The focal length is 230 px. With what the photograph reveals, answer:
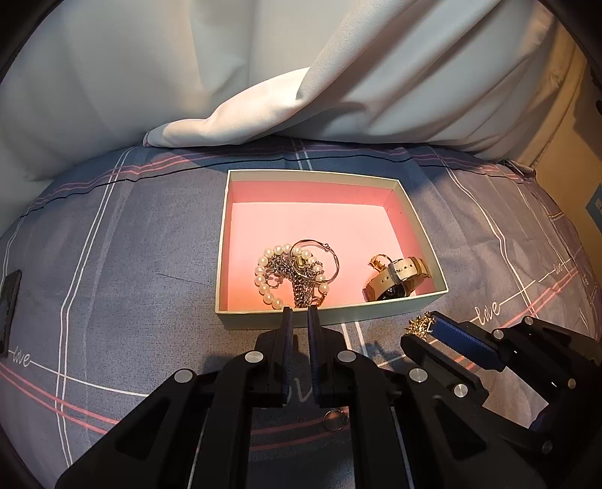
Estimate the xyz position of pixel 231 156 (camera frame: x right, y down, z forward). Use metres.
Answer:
(-0.100, -0.141, 0.305)

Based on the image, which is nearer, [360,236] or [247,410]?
[247,410]

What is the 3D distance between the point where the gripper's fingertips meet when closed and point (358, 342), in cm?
9.3

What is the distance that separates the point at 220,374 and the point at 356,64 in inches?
10.78

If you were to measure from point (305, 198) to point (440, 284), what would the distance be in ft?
0.578

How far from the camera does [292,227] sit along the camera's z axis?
0.252m

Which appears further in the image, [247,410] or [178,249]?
[178,249]

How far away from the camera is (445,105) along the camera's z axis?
9.46 inches

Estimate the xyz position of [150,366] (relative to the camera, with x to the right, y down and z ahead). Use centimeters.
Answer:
(-12.7, 9.5, 14.7)

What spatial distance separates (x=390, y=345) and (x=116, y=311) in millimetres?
269

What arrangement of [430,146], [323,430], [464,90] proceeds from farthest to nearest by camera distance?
[430,146]
[464,90]
[323,430]

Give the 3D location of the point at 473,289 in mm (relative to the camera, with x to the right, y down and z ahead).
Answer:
(218, 45, 232)

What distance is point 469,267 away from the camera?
0.246 m

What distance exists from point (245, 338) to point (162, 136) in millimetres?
319

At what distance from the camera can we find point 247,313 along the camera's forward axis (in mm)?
147

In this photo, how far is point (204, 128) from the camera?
236 millimetres

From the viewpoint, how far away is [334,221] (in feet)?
0.872

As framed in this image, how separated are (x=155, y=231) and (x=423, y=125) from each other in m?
0.387

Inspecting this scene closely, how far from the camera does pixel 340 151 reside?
1.116 feet

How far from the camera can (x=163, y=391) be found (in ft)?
0.183

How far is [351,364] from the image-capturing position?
7.4 cm

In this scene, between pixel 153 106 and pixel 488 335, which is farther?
pixel 153 106

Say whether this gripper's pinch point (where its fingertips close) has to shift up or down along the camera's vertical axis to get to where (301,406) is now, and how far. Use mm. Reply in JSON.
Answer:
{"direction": "down", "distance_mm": 85}

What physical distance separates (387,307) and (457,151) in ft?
1.647

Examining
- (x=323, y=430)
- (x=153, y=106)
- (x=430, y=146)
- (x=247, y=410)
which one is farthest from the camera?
(x=430, y=146)

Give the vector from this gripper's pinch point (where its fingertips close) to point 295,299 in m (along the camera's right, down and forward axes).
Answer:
(-0.005, 0.006, 0.074)

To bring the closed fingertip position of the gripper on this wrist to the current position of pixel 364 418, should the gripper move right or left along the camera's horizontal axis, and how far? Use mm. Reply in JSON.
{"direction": "right", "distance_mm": 18}
